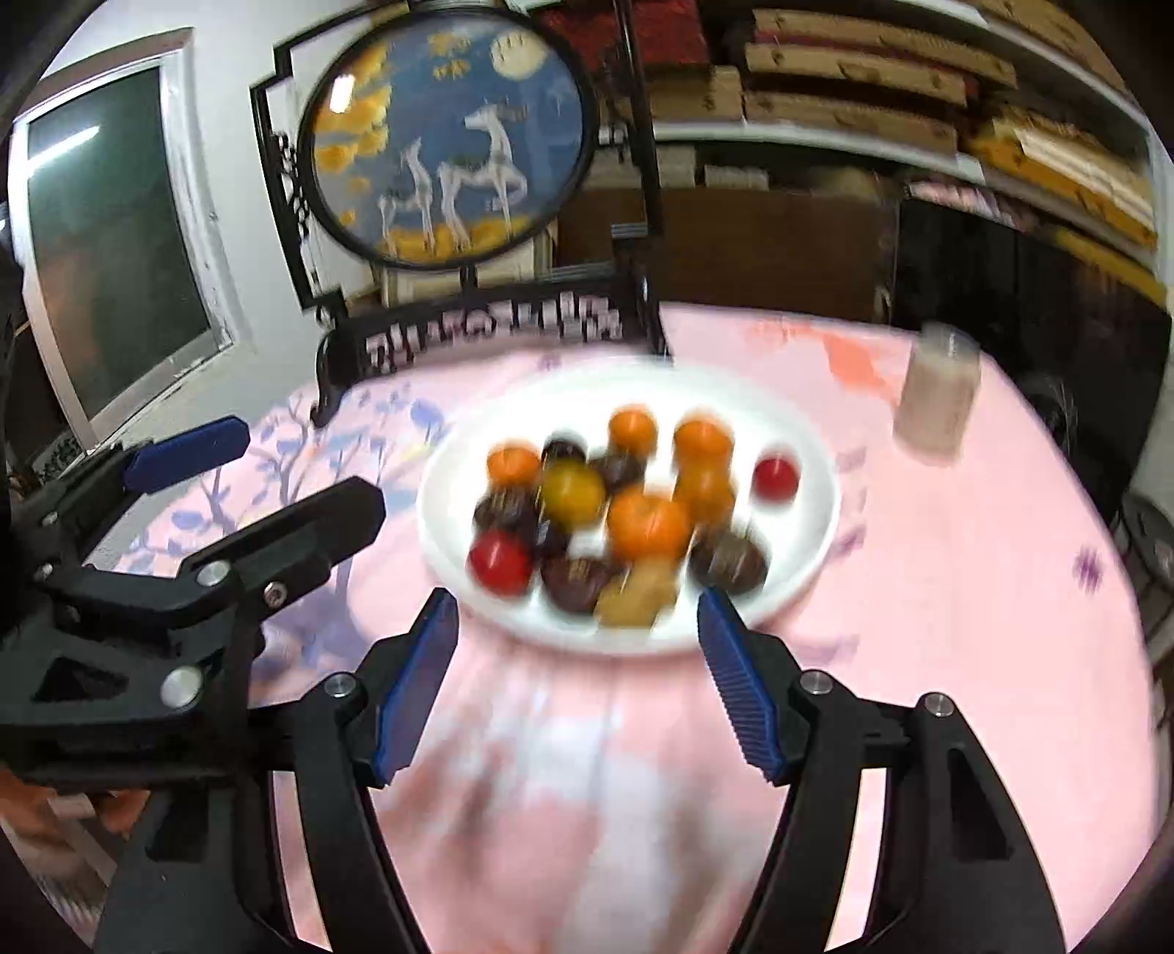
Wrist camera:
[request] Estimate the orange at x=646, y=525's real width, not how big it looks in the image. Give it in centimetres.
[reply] 4.4 cm
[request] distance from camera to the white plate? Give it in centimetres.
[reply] 36.3 cm
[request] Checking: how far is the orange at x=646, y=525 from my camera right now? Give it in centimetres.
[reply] 22.2 cm
